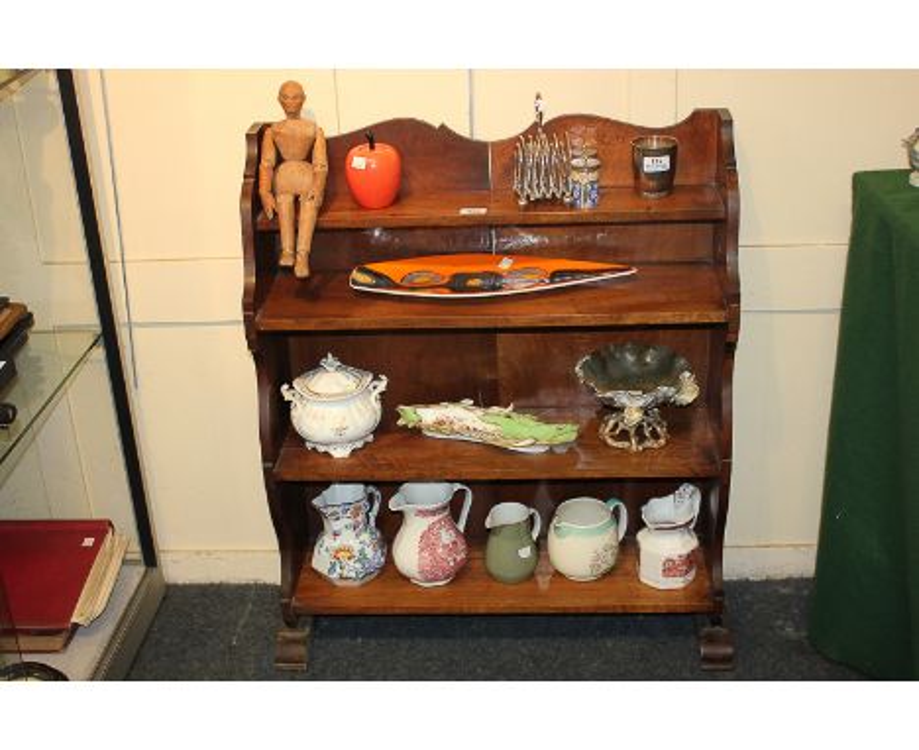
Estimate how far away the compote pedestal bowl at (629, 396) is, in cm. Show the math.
Endpoints: (578, 380), (698, 381)
Actual size ≈ 24.9 cm
Size in the image = sqrt((698 - 578)^2 + (381 - 380)^2) = 120 px
Focal length ≈ 1150 px
Depth = focal length * actual size / size in the image = 1150 * 24.9 / 120 = 238.6 cm
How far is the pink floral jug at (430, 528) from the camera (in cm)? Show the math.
Endpoints: (430, 482), (430, 587)
Actual size ≈ 22.8 cm
Size in the image = 587 - 482 = 105 px
Depth = focal length * actual size / size in the image = 1150 * 22.8 / 105 = 249.7 cm
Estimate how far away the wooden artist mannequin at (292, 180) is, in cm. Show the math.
Endpoints: (298, 81), (298, 278)
Actual size ≈ 37.3 cm
Size in the image = 278 - 81 = 197 px
Depth = focal length * actual size / size in the image = 1150 * 37.3 / 197 = 217.7 cm
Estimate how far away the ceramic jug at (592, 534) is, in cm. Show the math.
Endpoints: (587, 497), (587, 582)
Actual size ≈ 18.3 cm
Size in the image = 582 - 497 = 85 px
Depth = focal length * actual size / size in the image = 1150 * 18.3 / 85 = 247.6 cm
